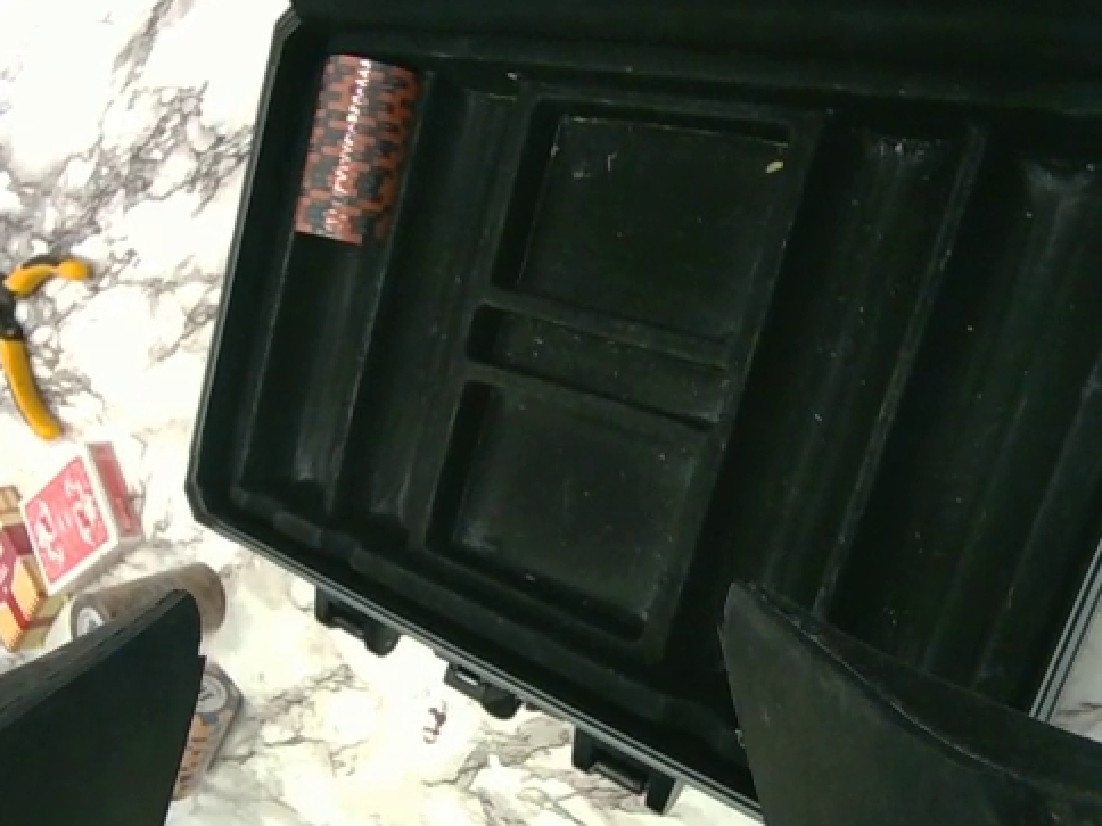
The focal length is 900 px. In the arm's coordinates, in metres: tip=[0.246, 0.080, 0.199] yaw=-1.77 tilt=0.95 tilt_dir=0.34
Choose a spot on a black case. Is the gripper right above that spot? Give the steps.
Black case: at (786, 276)
Going straight down, the gripper lands at: (787, 503)
Gap right in the image ≈ 0.000 m
Gap up in the image ≈ 0.069 m
Image right, in the arm's axes = (cos(yaw), sin(yaw)) = (cos(-1.77), sin(-1.77)) = (-0.198, -0.980)
Image up, in the arm's axes = (-sin(yaw), cos(yaw)) = (0.980, -0.198)
Move = gap right × image right + gap up × image up = 0.000 × (-0.198, -0.980) + 0.069 × (0.980, -0.198) = (0.068, -0.014) m
Target = tip + move = (0.246, 0.080) + (0.068, -0.014) = (0.314, 0.066) m
Length of the move = √(0.068² + (-0.014)²) = 0.069 m
Lined up (within 0.02 m)? 0.069 ≥ 0.02, so no
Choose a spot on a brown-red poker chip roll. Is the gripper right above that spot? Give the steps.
Brown-red poker chip roll: at (365, 98)
Going straight down, the gripper lands at: (787, 503)
Gap right in the image ≈ -0.149 m
Gap up in the image ≈ 0.146 m
Image right, in the arm's axes = (cos(yaw), sin(yaw)) = (cos(-1.77), sin(-1.77)) = (-0.198, -0.980)
Image up, in the arm's axes = (-sin(yaw), cos(yaw)) = (0.980, -0.198)
Move = gap right × image right + gap up × image up = -0.149 × (-0.198, -0.980) + 0.146 × (0.980, -0.198) = (0.173, 0.117) m
Target = tip + move = (0.246, 0.080) + (0.173, 0.117) = (0.419, 0.197) m
Length of the move = √(0.173² + 0.117²) = 0.209 m
Lined up (within 0.02 m)? 0.209 ≥ 0.02, so no
